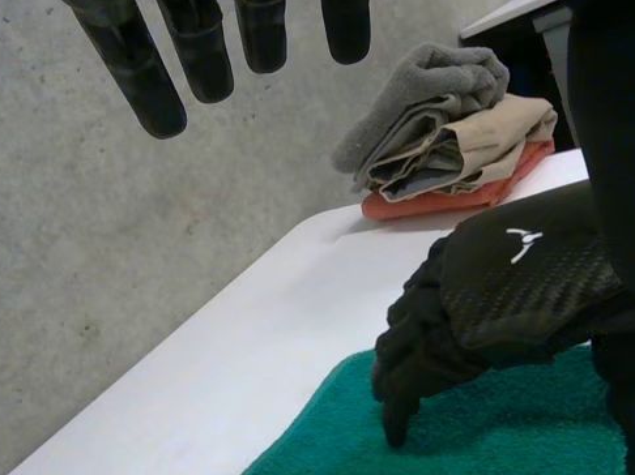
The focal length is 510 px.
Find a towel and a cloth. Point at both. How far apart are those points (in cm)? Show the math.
Towel: at (459, 82), depth ≈ 56.1 cm
Cloth: at (468, 153), depth ≈ 55.1 cm
Offset in the image plane ≈ 7.9 cm
Depth offset = 56.1 - 55.1 = 1.0 cm
Distance = √(offset in the image plane² + depth offset²) = √(7.9² + 1.0²) = 8.0 cm
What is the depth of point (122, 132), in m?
0.712
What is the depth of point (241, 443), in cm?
40.7
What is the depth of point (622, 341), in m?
0.201
